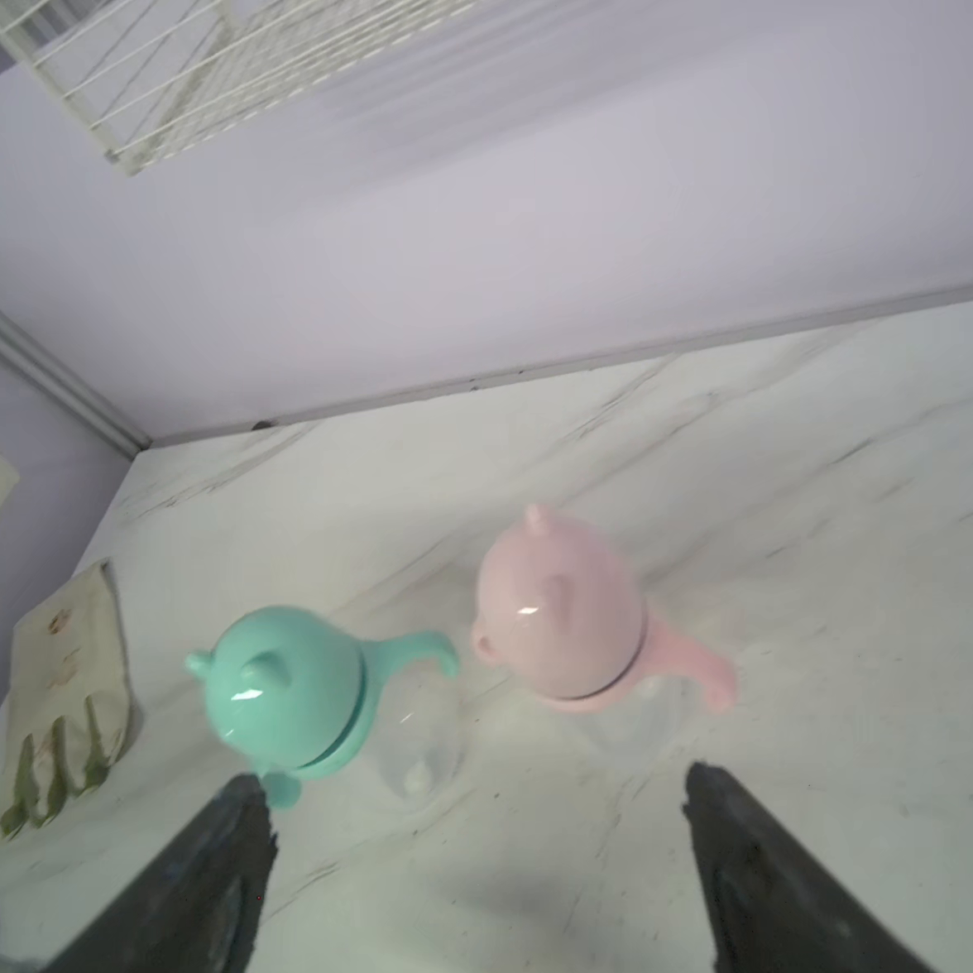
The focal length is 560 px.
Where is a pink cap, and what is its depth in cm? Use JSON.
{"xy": [567, 625], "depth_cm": 20.5}
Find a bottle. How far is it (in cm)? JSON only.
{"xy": [319, 697], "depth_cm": 25.4}
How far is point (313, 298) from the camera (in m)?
0.55
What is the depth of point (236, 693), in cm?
24.2
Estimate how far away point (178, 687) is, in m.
0.50
